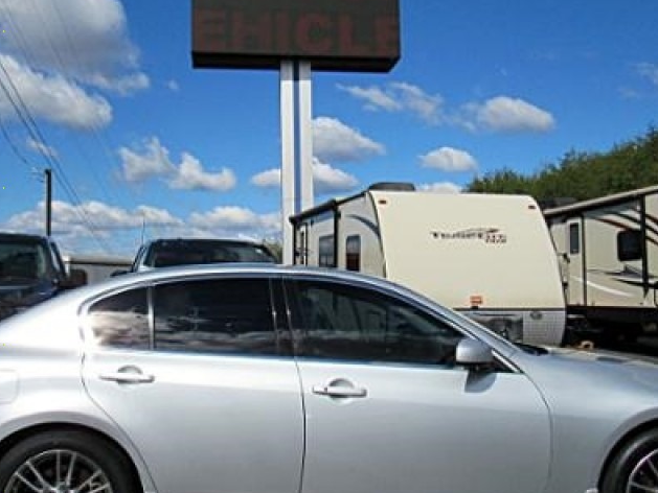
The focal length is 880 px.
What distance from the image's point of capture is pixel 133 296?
4740mm

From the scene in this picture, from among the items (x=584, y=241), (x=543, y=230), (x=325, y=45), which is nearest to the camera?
(x=543, y=230)

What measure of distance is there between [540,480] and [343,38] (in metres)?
21.2

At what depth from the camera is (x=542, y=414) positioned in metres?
4.53

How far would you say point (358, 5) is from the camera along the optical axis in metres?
24.8

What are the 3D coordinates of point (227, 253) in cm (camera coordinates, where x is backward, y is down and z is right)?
(-1205, 9, -139)

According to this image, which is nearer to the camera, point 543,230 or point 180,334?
point 180,334

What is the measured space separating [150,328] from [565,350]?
2561mm

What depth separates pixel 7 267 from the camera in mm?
9650

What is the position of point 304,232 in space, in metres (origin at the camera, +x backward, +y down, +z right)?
(-16.28, -0.26, -0.45)

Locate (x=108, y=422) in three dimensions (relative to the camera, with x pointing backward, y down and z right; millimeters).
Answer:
(-4377, 870, -1092)

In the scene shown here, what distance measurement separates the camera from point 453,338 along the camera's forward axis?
15.5 feet

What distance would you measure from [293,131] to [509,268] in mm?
14022

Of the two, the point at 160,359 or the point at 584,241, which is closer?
the point at 160,359

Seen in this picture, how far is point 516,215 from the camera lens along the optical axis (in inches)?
492

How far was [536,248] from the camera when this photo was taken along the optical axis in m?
12.3

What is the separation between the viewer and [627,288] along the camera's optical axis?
16.0 m

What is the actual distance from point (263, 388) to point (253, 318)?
433mm

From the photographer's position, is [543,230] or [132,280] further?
[543,230]

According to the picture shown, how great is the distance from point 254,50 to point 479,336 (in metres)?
20.1

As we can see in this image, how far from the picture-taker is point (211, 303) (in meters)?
4.75

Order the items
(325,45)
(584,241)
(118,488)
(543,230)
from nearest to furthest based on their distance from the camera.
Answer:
1. (118,488)
2. (543,230)
3. (584,241)
4. (325,45)

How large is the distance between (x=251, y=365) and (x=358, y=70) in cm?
2159
